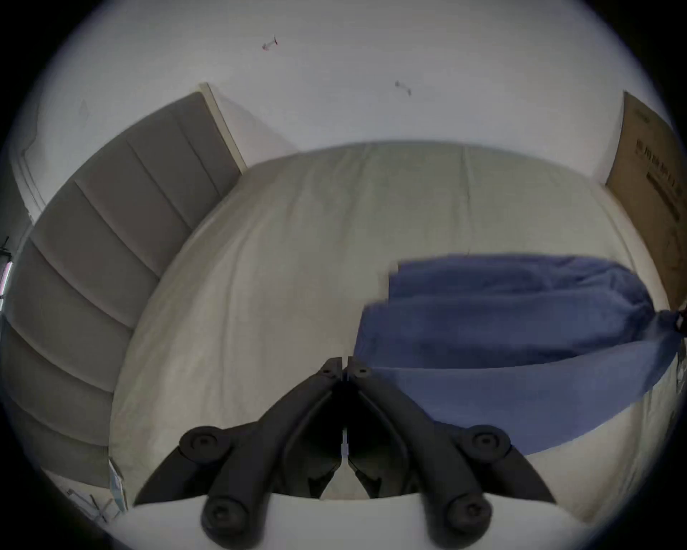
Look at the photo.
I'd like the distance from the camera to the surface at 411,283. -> approximately 21.6 cm
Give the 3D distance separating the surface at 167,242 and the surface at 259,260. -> approximately 33.7 cm
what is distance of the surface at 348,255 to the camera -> approximately 25.8 cm
